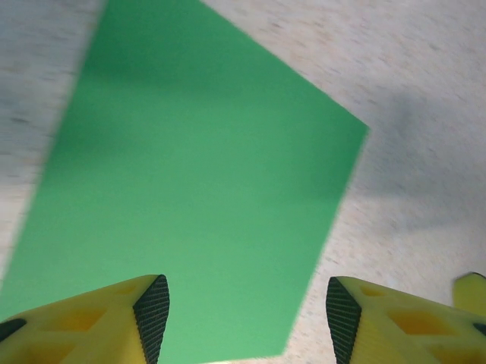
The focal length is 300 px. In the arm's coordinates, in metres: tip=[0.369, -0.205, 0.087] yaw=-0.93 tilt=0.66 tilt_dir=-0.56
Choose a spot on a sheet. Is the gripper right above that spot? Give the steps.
Sheet: at (190, 197)
Going straight down, the gripper lands at: (162, 217)
Offset right in the picture ≈ 0.017 m
Offset up in the picture ≈ 0.007 m
Picture right, in the arm's axes = (cos(yaw), sin(yaw)) = (cos(-0.93), sin(-0.93)) = (0.598, -0.802)
Picture up, in the arm's axes = (-sin(yaw), cos(yaw)) = (0.802, 0.598)
Move = offset right × picture right + offset up × picture up = 0.017 × (0.598, -0.802) + 0.007 × (0.802, 0.598) = (0.016, -0.009) m
New position = tip + move = (0.369, -0.205) + (0.016, -0.009) = (0.385, -0.214) m
Length of the move = √(0.016² + (-0.009)²) = 0.018 m
Lined up (within 0.02 m)? 0.018 < 0.02, so yes
